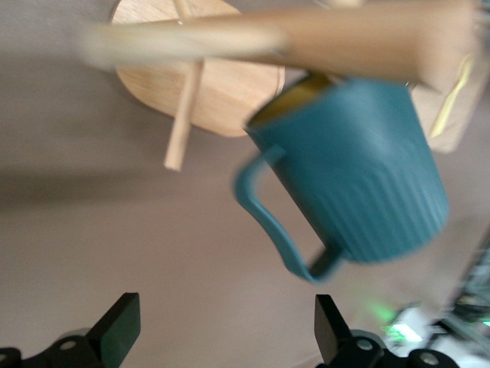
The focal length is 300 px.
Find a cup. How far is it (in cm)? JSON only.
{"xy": [344, 146], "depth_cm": 13.5}
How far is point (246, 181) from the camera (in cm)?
14.6
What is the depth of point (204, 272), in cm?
46.5
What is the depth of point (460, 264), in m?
1.400
